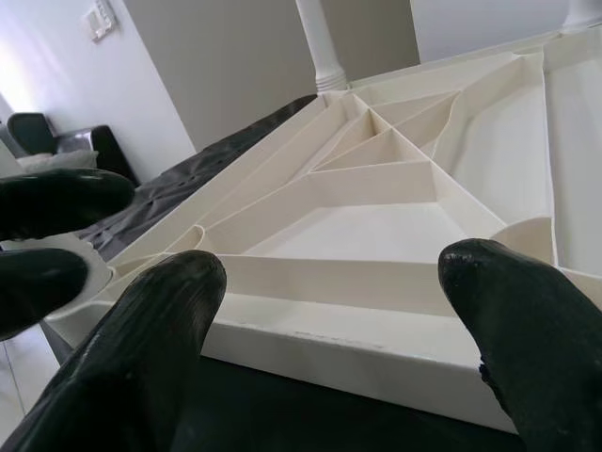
Operator: How far away does the spot at (193, 334) sit from the point where this was shot in cm?
Robot: 7.9 centimeters
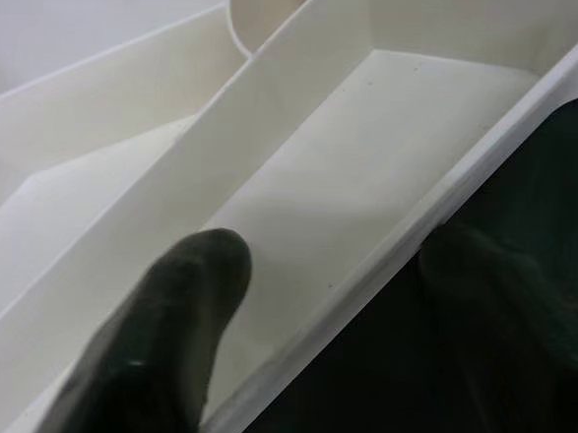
Operator: How far away does the spot at (571, 157) sit from the point where this was shot in cm?
Robot: 10.0 centimeters
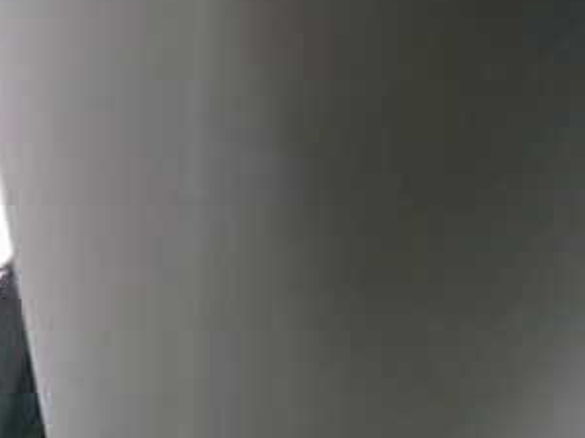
Operator: How far away does the spot at (304, 40) sit from the point where this was shot in cm?
Robot: 4.5 centimeters
